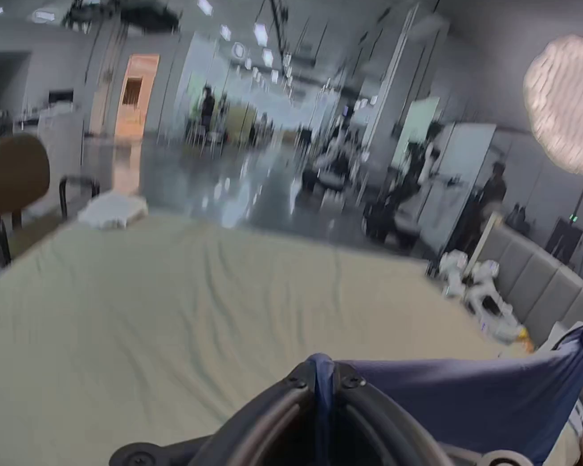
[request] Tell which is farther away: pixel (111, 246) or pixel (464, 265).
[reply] pixel (464, 265)
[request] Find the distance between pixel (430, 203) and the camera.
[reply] approx. 10.9 ft
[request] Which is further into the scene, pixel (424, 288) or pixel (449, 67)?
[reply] pixel (449, 67)
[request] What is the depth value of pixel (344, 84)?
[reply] approx. 20.8 ft
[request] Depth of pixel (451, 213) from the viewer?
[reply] approx. 9.0 ft
